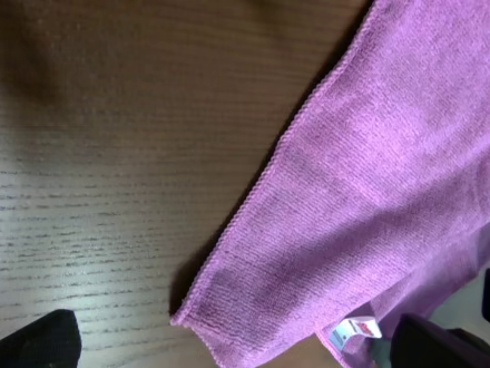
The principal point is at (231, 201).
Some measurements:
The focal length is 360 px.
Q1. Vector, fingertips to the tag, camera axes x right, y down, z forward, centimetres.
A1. (9.1, 5.6, 16.7)

